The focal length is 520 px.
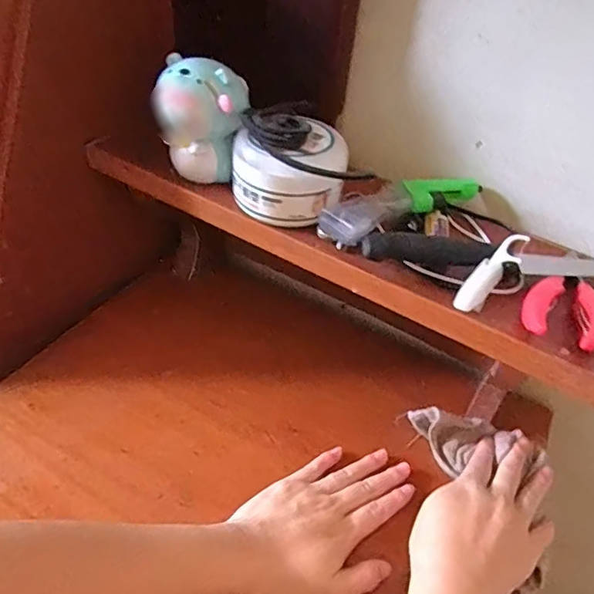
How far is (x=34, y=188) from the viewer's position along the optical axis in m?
0.466

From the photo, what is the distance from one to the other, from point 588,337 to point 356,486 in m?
0.216

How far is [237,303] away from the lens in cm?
65.3

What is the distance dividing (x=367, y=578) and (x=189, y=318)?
361 mm

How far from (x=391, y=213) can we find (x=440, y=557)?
254 mm

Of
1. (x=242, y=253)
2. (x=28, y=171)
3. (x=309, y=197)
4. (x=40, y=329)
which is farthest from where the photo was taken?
(x=242, y=253)

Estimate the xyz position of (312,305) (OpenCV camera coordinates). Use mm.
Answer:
(19, 10, 646)

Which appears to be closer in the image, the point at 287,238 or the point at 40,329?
the point at 287,238

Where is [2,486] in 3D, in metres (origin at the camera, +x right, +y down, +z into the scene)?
(-0.238, 0.153, 0.424)

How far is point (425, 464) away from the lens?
476 millimetres

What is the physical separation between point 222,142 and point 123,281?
23.5cm

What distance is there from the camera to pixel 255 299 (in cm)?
65.6

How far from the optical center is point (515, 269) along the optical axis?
0.393 m

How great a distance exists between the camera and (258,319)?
2.153ft

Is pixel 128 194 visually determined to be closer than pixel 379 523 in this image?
No

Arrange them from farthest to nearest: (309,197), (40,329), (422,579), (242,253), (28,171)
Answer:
1. (242,253)
2. (40,329)
3. (28,171)
4. (309,197)
5. (422,579)

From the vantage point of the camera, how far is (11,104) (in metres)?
0.430

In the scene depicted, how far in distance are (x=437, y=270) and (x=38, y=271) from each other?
0.374 m

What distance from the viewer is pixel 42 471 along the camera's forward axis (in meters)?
0.437

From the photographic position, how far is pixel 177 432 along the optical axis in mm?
474

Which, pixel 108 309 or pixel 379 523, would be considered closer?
pixel 379 523

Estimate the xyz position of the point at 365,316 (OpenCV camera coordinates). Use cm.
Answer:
(8.1, 2.3, 62.5)

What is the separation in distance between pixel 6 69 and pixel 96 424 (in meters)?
0.307
